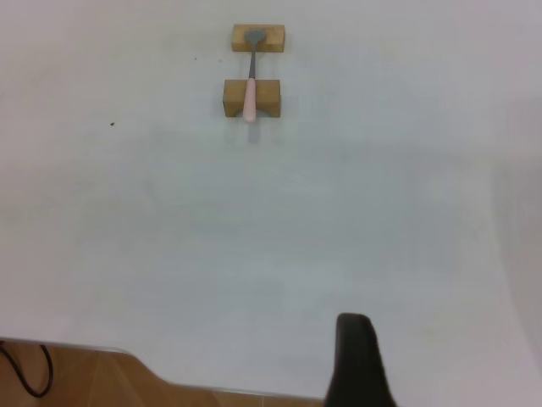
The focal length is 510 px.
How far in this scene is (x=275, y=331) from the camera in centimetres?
47.0

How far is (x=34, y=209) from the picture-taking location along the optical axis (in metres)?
0.53

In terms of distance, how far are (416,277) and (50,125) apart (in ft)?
1.40

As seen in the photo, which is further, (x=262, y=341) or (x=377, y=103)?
(x=377, y=103)

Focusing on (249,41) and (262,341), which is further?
(249,41)

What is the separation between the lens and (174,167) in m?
0.55

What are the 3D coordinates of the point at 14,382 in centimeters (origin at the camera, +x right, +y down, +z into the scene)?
(-63.8, 44.4, 131.8)

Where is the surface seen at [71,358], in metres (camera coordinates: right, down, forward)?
(-0.499, 0.386, 1.333)

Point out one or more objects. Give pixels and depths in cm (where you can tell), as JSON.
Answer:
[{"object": "black cable", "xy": [18, 370]}, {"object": "pink spoon", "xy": [251, 80], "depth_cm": 55.6}]

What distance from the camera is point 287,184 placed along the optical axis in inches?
21.26

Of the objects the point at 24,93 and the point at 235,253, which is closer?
the point at 235,253

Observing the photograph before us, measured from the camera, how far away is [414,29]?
0.63m

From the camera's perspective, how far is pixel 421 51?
618mm

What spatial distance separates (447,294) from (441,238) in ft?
0.19

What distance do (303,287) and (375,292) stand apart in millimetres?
67

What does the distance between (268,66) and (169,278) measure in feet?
0.92

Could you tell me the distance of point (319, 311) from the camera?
0.48 metres

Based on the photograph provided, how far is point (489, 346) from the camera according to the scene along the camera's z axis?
460mm
